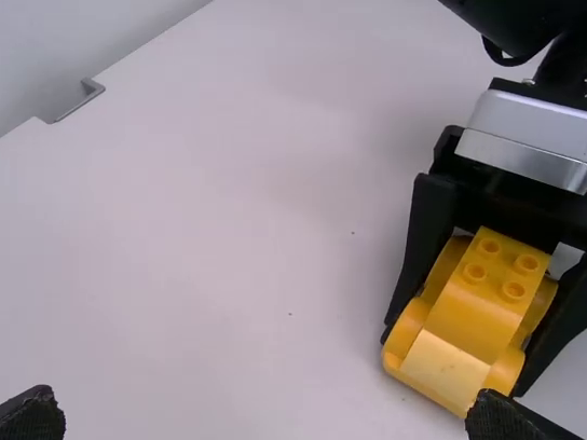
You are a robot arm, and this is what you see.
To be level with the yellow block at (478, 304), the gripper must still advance 82 millimeters.
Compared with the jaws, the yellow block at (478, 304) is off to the right.
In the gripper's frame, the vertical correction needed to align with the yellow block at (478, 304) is 24 millimeters down.
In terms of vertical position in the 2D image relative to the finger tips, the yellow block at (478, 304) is further up.
